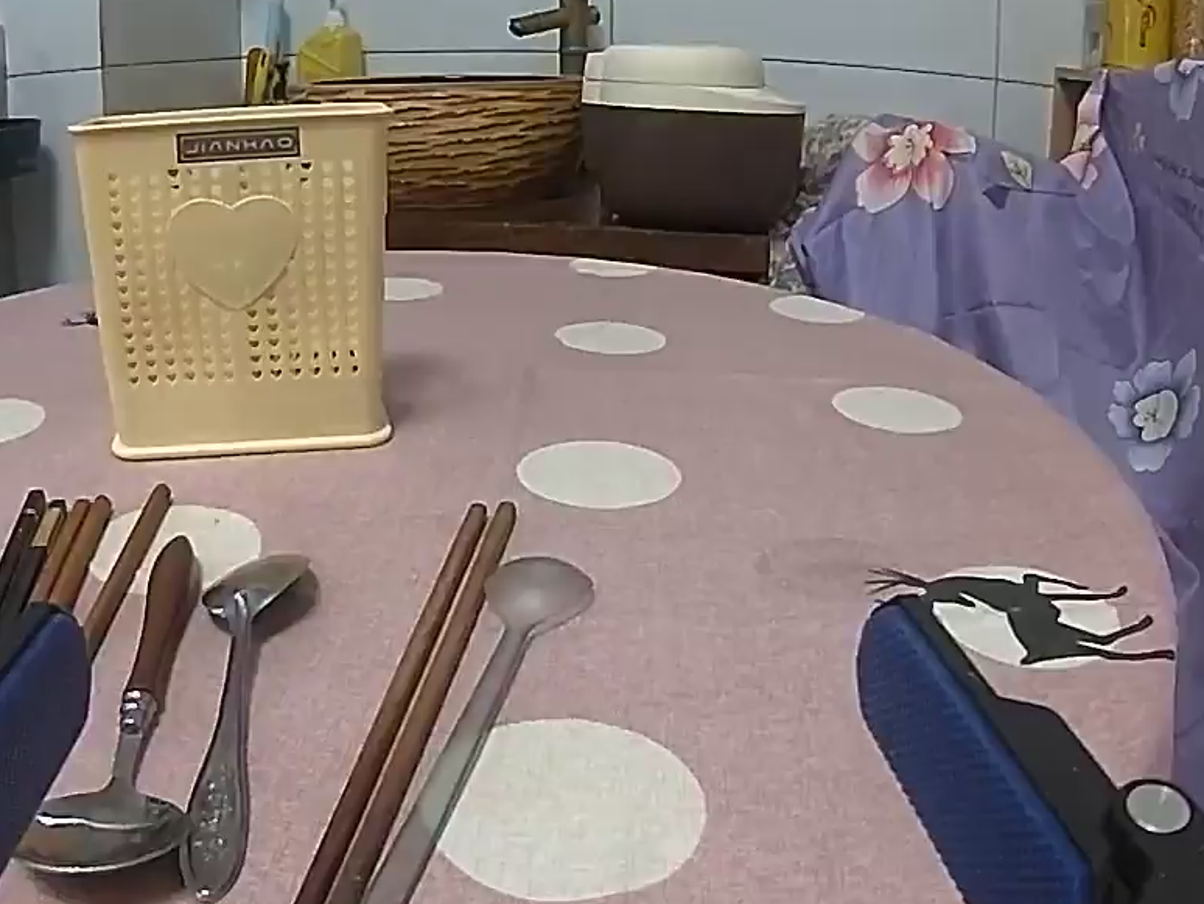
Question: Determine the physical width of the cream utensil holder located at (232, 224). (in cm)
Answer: 13.1

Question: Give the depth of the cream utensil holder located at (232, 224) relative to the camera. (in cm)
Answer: 40.4

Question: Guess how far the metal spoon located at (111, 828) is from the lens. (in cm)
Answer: 19.2

